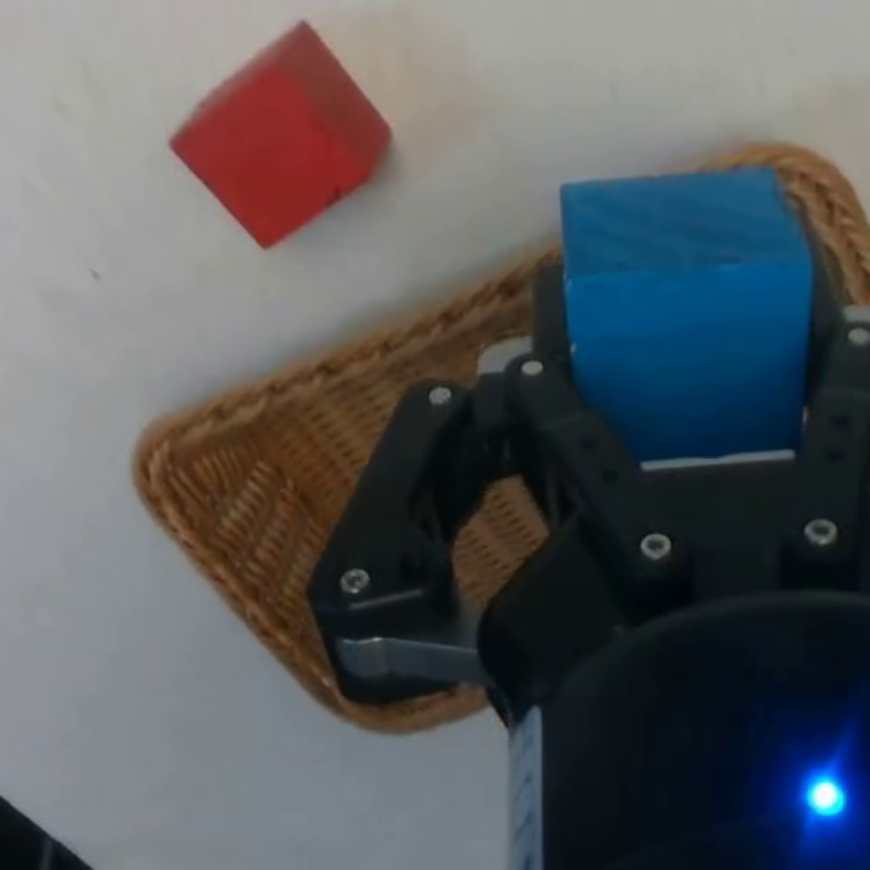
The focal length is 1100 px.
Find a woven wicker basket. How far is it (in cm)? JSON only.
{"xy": [245, 475], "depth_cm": 47.8}
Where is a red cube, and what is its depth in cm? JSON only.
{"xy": [285, 136], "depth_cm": 36.7}
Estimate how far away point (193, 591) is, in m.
0.557
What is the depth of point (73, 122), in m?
0.418
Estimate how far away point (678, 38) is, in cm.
39.3
